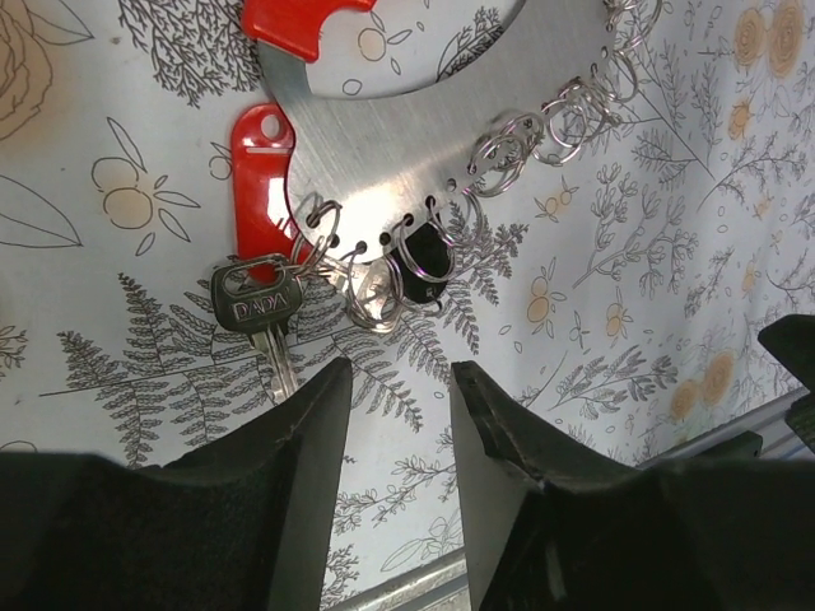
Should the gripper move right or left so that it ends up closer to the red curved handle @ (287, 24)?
left
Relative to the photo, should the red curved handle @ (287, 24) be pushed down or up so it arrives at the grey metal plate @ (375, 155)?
down
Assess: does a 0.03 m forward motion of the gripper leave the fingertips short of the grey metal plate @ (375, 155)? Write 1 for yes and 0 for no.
1
